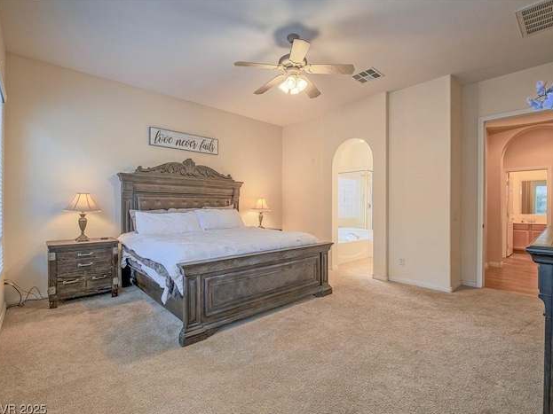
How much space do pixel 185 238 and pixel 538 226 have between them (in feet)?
27.7

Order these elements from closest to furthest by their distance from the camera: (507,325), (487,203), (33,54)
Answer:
(507,325) < (33,54) < (487,203)

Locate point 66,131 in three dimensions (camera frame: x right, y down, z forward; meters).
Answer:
(-2.80, -1.00, 3.68)

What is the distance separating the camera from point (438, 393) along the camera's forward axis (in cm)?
178

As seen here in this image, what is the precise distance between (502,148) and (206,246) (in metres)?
6.12

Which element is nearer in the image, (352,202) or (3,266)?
(3,266)

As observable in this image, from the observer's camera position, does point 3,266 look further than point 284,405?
Yes

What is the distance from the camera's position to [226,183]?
5.24m

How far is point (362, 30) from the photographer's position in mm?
2825

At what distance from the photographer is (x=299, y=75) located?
2929 mm

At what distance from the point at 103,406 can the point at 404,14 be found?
3.81 metres

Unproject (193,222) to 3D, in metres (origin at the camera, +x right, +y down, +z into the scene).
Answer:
(-1.24, 0.24, 4.18)

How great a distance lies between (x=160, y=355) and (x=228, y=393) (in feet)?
2.50

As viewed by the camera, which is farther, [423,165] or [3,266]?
[423,165]

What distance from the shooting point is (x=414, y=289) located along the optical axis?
3.99 m

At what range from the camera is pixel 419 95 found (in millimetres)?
4163

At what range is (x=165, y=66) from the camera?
3589 mm

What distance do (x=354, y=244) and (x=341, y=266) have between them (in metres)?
0.78

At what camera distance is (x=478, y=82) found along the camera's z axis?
417cm

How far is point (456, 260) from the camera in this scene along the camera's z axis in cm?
413

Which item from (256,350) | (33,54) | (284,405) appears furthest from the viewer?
(33,54)

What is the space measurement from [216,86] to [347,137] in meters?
2.39

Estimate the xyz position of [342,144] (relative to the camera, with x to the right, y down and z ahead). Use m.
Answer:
(1.20, -1.13, 5.10)
